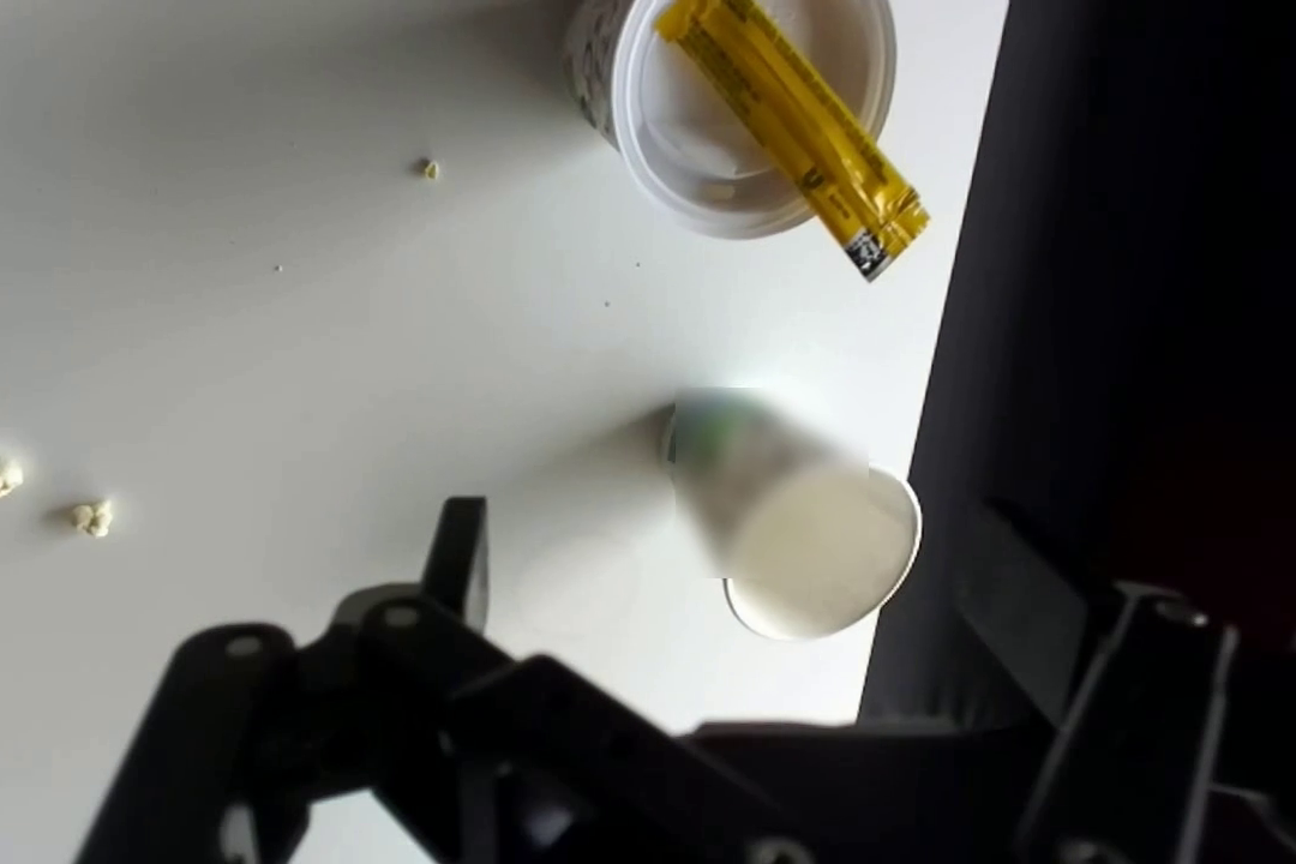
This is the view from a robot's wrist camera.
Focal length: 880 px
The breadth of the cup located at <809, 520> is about 7.7 centimeters.
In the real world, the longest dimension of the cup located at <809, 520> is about 12.5 centimeters.
